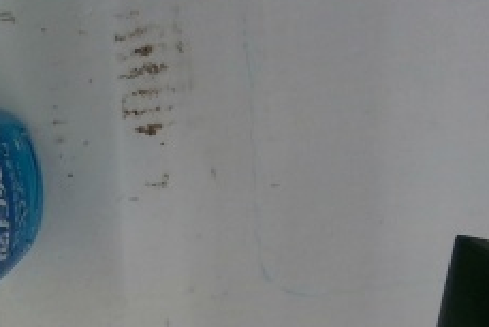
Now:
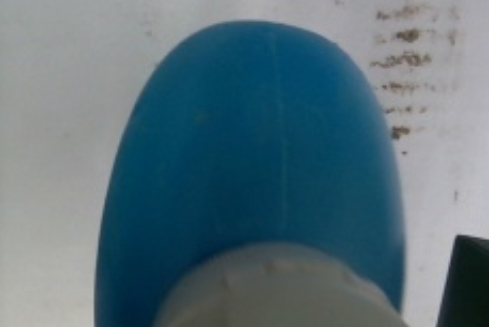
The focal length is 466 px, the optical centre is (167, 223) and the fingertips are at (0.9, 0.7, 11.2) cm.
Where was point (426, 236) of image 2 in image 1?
[196, 209]
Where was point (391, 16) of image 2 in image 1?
[126, 37]
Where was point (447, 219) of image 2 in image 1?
[210, 192]
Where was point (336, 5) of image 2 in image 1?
[80, 35]
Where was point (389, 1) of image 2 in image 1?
[122, 25]
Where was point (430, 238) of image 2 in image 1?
[199, 210]
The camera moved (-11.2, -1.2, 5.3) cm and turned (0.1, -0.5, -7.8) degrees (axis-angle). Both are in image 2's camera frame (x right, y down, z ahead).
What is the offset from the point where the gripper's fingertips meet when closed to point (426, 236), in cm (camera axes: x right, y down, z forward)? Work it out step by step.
Same point in image 1: (196, 209)
Lens distortion: small
Corrected for the turn = (196, 209) rotated by (-0.1, 0.5, 7.8) degrees = (202, 214)
Parallax in x = 202 - 426 = -224 px
Pixels from centre = 202 - 167 = 35 px
Depth = (focal length * move right - pixels from centre * move ahead) / parallax = (466 * (-11.2) - 35 * 5.3) / (-224) = (-5219.2 - 185.5) / (-224) = -5404.7 / (-224) = 24.1 cm
Right of the camera = (x - centre x) * depth / focal length = (426 - 167) * 24.1 / 466 = 13.4 cm
Down from the camera = (y - centre y) * depth / focal length = (236 - 223) * 24.1 / 466 = 0.7 cm
Offset = (right, down, depth) - fingertips = (13.4, 0.7, 24.1) - (0.9, 0.7, 11.2) = (12.5, 0.0, 12.9) cm
Between the fingers? no
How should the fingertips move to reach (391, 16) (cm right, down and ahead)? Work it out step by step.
Same point in image 1: (126, 37)
Lens distortion: small
Corrected for the turn = (126, 37) rotated by (-0.1, 0.5, 7.8) degrees = (156, 34)
Parallax in x = 156 - 391 = -235 px
Pixels from centre = 156 - 167 = -11 px
Depth = (focal length * move right - pixels from centre * move ahead) / parallax = (466 * (-11.2) - (-11) * 5.3) / (-235) = (-5219.2 - (-58.3)) / (-235) = -5160.9 / (-235) = 22.0 cm
Right of the camera ~ 10.7 cm
Down from the camera ~ -9.9 cm
Offset = (right, down, depth) - fingertips = (10.7, -9.9, 22.0) - (0.9, 0.7, 11.2) = (9.8, -10.6, 10.8) cm
Between the fingers? no
